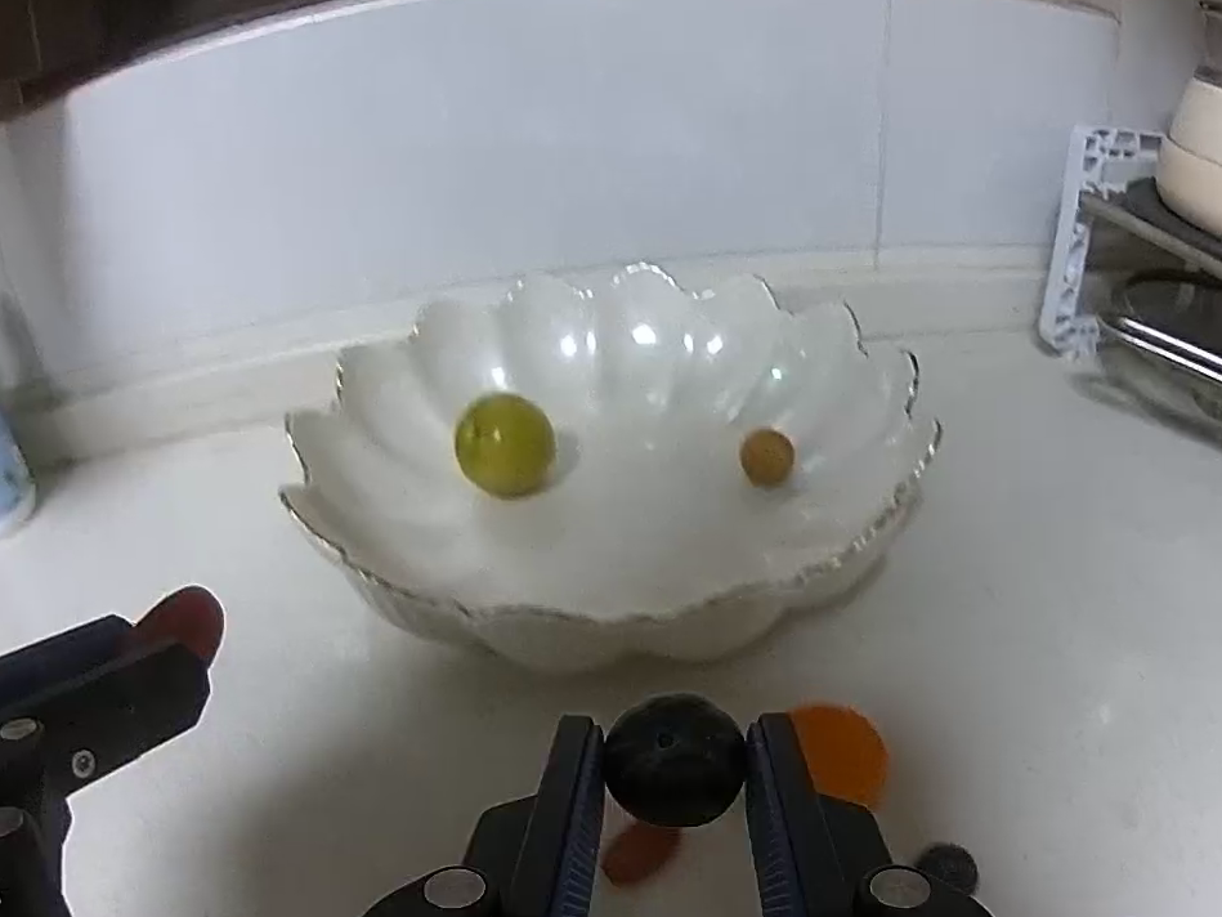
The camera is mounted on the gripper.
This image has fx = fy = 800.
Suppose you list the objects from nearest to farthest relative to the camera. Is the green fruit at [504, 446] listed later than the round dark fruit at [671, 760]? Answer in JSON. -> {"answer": "yes"}
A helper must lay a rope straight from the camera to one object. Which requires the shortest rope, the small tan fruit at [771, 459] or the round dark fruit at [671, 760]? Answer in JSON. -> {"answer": "the round dark fruit"}
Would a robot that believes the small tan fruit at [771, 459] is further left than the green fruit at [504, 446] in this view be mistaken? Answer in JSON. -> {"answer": "yes"}
